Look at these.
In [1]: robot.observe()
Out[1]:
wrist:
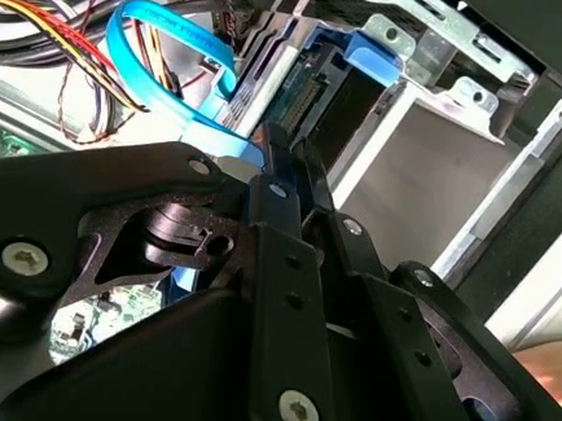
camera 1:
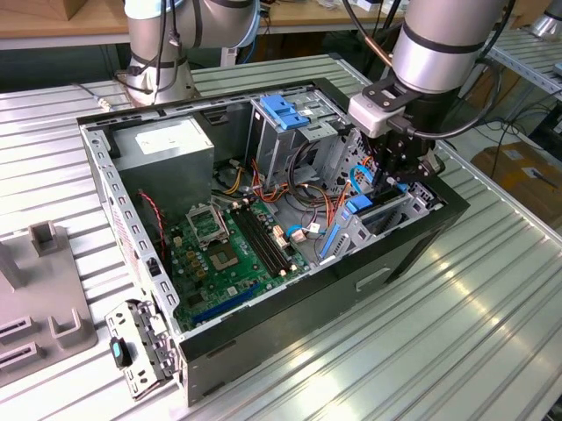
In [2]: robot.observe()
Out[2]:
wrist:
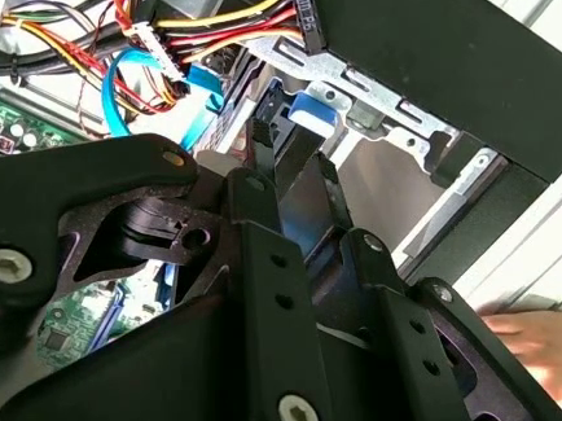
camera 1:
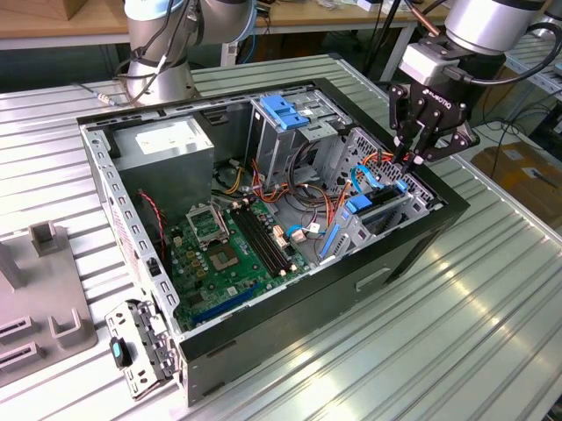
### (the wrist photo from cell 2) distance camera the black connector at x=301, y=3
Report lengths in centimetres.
13.4 centimetres

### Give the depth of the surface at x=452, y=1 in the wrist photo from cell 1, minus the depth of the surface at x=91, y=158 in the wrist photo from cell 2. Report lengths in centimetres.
4.7 centimetres

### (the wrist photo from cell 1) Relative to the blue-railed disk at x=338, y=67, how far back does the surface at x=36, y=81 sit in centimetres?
11.9 centimetres

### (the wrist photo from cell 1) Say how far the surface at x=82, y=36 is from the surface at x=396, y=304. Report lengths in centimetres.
18.2 centimetres

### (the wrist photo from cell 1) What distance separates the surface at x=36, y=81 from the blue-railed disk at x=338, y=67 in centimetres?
19.7 centimetres

